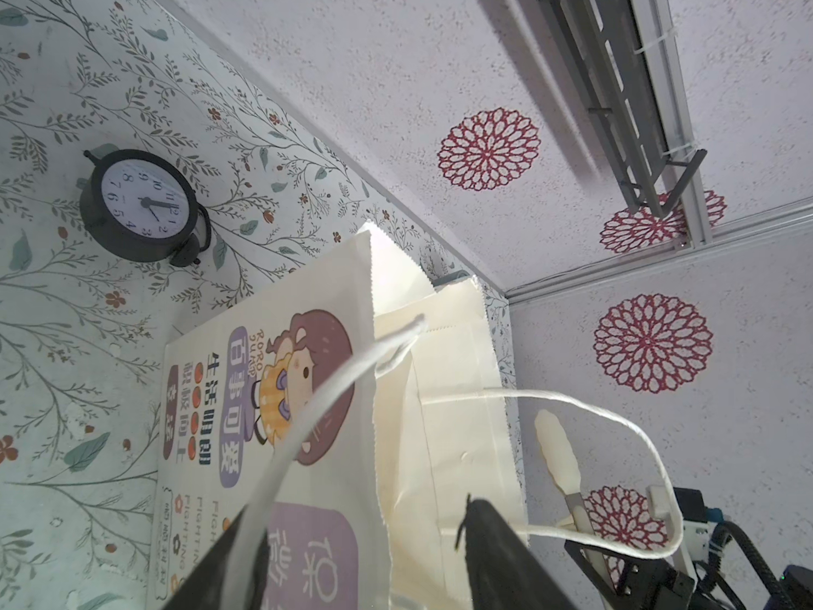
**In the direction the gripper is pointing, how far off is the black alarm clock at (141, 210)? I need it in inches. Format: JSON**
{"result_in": 10.8}

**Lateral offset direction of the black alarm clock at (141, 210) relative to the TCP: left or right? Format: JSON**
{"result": "left"}

